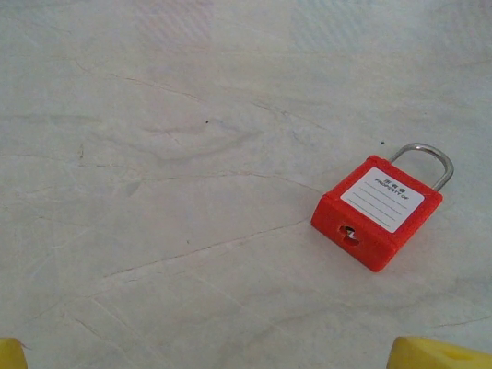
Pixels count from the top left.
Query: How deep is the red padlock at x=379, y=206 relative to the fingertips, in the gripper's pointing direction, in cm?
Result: 7.9
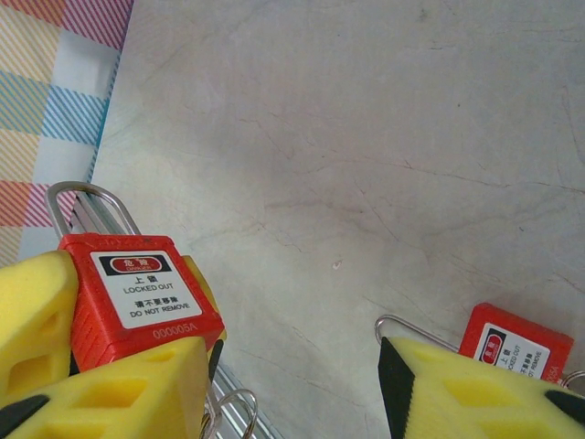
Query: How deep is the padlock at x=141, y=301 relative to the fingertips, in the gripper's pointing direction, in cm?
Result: 1.5
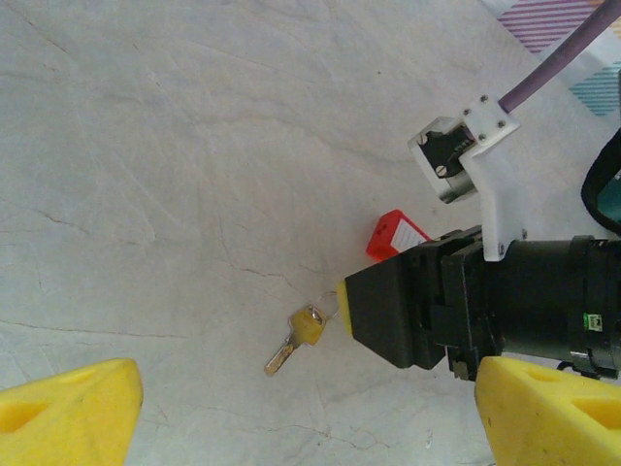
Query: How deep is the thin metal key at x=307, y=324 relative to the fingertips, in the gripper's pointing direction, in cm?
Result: 13.1
